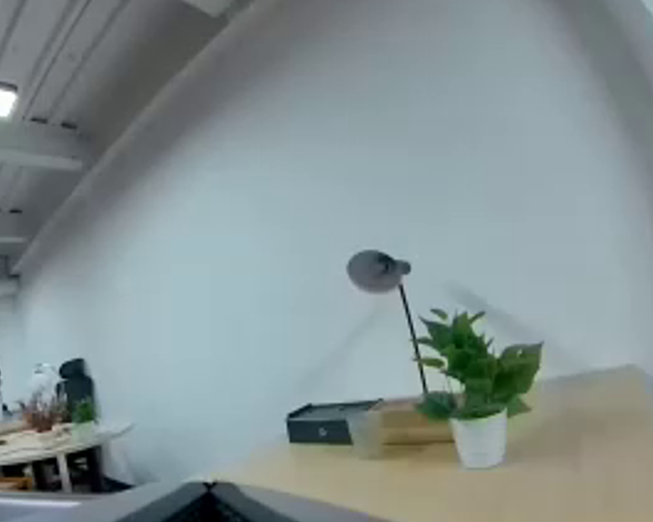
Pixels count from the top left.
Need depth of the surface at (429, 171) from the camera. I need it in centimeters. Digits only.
141.4

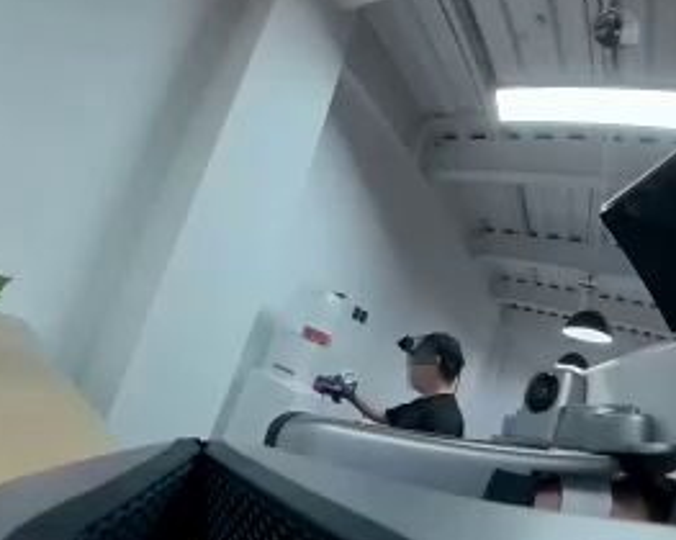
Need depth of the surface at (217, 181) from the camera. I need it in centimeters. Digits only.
142.4

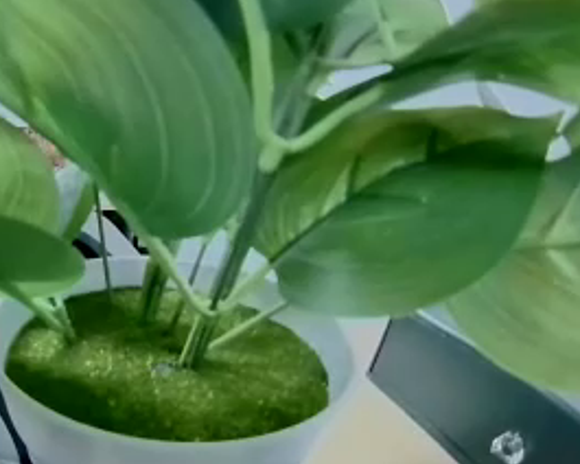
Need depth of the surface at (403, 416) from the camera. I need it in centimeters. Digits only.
21.9

